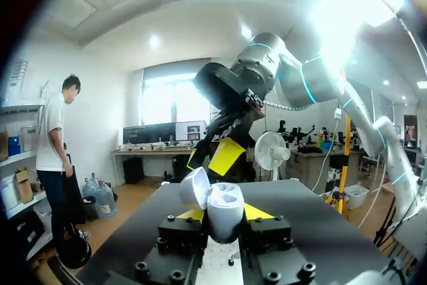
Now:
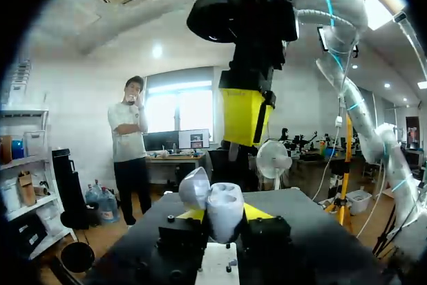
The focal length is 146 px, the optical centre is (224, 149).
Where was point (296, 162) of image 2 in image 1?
[293, 154]
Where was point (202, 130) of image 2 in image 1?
[198, 122]
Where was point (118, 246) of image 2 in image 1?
[116, 243]
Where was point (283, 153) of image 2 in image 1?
[281, 145]
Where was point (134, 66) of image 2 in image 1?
[130, 58]
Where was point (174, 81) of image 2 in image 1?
[171, 73]
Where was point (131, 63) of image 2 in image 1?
[128, 55]
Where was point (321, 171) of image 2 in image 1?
[319, 163]
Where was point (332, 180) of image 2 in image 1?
[330, 173]
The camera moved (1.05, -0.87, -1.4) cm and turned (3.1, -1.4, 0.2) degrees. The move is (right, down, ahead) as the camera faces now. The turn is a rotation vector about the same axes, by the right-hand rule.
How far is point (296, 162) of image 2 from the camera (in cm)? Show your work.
Match in image 1: (293, 154)
Lens distortion: too large to triangulate
Depth by eye ≈ 159.4 cm
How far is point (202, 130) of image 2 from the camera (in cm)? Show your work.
Match in image 1: (198, 122)
Lens distortion: small
With the camera's turn undone = (198, 122) rotated by (-3.1, 1.4, -0.2) degrees = (202, 130)
Shift in x = 202 - 202 = 0 px, too small to triangulate
Depth by eye ≈ 260.2 cm
